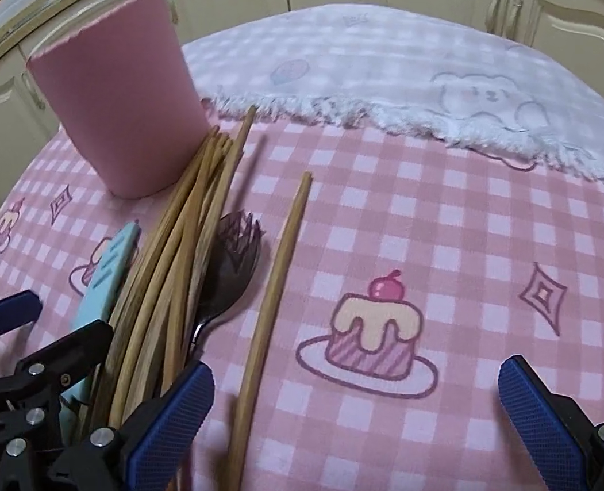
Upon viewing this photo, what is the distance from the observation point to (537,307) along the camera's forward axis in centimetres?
12.7

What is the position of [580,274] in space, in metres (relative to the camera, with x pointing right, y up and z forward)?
(0.131, -0.013, 0.130)

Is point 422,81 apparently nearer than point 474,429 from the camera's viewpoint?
No

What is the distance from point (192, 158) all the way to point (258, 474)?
0.570 ft

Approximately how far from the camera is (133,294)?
0.156m

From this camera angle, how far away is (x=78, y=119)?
150mm

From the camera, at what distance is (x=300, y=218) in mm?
171

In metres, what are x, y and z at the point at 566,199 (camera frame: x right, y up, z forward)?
(0.142, 0.027, 0.153)

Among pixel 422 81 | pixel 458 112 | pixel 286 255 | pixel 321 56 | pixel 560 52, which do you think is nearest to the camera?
pixel 286 255

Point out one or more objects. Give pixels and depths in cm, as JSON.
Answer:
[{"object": "tall pink cup", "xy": [121, 97], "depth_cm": 14.9}, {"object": "light blue knife", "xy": [109, 269], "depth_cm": 16.3}, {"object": "dark fork", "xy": [228, 264], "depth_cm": 16.0}, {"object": "white fringed cloth", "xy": [411, 79], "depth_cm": 22.0}]

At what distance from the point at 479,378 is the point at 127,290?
6.37 inches

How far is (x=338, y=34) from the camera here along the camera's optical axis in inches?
10.85

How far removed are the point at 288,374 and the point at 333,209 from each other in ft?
0.266

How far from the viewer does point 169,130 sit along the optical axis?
18.2 centimetres

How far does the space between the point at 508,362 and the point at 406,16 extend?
0.325 metres

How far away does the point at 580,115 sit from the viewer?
0.184 metres

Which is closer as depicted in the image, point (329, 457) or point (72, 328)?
point (329, 457)

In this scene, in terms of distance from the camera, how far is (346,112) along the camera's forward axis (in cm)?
20.5
